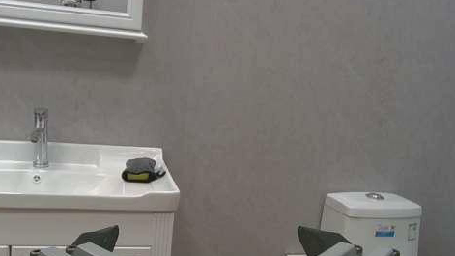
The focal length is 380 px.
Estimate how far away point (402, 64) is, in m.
1.473
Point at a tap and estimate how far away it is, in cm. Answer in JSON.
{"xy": [42, 114], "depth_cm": 116.5}
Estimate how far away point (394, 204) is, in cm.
141.0
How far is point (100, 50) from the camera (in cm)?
125.6
